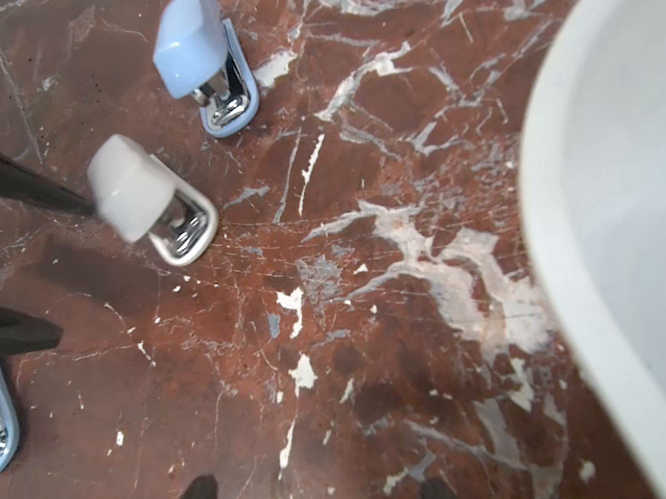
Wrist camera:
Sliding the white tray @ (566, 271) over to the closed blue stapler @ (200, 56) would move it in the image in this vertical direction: up.
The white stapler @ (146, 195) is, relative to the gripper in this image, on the left.
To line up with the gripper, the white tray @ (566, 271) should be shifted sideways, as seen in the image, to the left.
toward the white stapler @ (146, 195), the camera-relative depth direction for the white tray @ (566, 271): farther
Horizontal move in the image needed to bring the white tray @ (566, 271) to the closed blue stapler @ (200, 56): left.
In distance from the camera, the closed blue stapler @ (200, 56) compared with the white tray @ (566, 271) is farther.
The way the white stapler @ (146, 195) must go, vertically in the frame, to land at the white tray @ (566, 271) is down.
